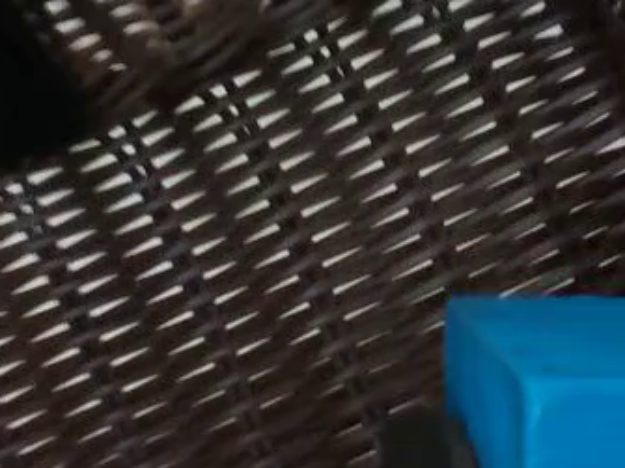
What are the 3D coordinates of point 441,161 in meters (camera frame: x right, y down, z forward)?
(0.031, -0.018, 0.274)

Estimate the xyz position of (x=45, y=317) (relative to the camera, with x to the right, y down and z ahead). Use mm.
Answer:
(-65, 21, 277)

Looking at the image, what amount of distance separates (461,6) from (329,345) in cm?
9.0

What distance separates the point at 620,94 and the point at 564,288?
0.049 m

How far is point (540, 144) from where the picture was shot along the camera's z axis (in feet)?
0.894

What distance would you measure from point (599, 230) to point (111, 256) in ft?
0.383

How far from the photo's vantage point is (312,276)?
272 millimetres

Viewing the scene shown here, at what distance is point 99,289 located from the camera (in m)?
0.277

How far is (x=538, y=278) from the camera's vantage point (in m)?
0.266

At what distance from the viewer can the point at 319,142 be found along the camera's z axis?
0.913 feet

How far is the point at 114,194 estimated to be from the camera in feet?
0.920

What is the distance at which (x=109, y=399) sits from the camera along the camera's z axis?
271 millimetres

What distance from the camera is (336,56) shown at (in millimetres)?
282

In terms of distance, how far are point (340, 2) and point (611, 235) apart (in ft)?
0.281

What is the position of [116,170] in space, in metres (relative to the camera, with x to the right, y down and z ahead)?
(-0.049, -0.016, 0.282)

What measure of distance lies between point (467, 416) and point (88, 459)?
175 millimetres

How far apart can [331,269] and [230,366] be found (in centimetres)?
3.3

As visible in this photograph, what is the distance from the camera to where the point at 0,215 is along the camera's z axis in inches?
11.11
